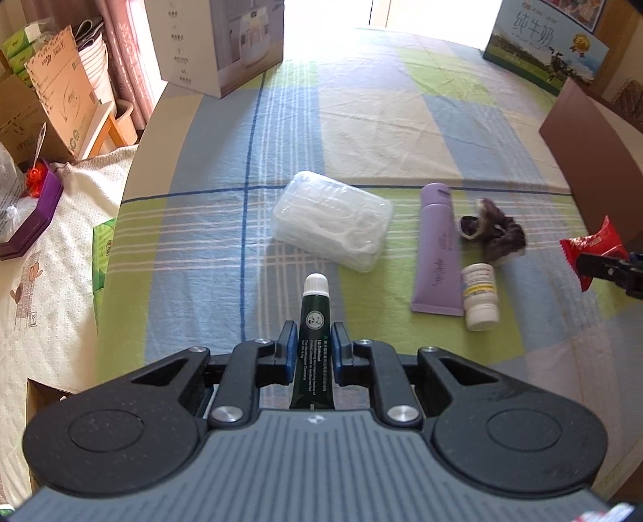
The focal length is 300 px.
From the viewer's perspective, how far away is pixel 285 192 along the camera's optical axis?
22.8 centimetres

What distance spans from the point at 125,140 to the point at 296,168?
128.2cm

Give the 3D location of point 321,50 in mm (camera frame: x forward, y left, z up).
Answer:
(408, -10, 336)

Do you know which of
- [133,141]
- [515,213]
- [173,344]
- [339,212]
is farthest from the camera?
[133,141]

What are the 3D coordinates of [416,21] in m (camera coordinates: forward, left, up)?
(1.234, -0.569, 1.320)

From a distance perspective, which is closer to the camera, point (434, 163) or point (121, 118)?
point (434, 163)

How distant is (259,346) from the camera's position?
101mm

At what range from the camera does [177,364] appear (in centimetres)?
8.3

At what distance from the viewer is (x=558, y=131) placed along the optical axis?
311 millimetres

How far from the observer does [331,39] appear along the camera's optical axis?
43.7 centimetres

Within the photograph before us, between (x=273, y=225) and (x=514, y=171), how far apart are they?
302 mm

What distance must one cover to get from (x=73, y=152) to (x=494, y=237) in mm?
1108

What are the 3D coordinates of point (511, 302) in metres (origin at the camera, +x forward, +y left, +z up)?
(0.221, -0.172, -0.042)

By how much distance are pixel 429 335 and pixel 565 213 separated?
27.3 centimetres

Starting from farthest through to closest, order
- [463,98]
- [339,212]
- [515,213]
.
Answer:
[463,98] > [515,213] > [339,212]

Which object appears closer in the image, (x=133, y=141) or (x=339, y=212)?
(x=339, y=212)

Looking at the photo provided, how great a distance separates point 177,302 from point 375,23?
5.791 feet

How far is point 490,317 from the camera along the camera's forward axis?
0.626ft

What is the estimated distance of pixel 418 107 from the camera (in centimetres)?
34.4

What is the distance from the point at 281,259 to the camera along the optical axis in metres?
0.230

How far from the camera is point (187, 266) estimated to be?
222 millimetres

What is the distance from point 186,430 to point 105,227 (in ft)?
1.726

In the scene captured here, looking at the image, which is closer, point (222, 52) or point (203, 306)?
point (203, 306)
